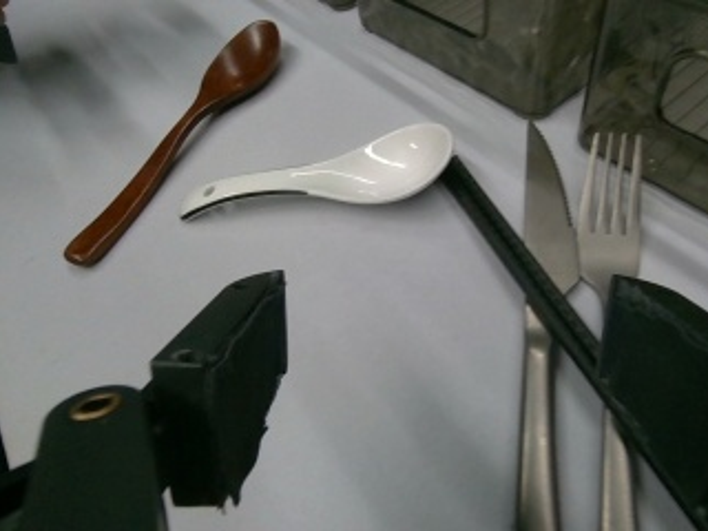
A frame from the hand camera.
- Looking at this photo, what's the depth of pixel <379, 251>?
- The distance from the camera to pixel <379, 251> is 0.206 m.
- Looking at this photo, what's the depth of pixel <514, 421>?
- The distance from the camera to pixel <514, 421> is 0.154 m.
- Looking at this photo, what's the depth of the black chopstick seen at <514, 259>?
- The distance from the camera to the black chopstick seen at <514, 259> is 0.182 m.
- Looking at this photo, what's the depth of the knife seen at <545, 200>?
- The distance from the camera to the knife seen at <545, 200> is 0.199 m.
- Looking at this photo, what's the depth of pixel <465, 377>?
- The distance from the camera to pixel <465, 377> is 0.166 m.
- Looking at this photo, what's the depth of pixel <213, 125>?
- The distance from the camera to pixel <213, 125> is 0.283 m.
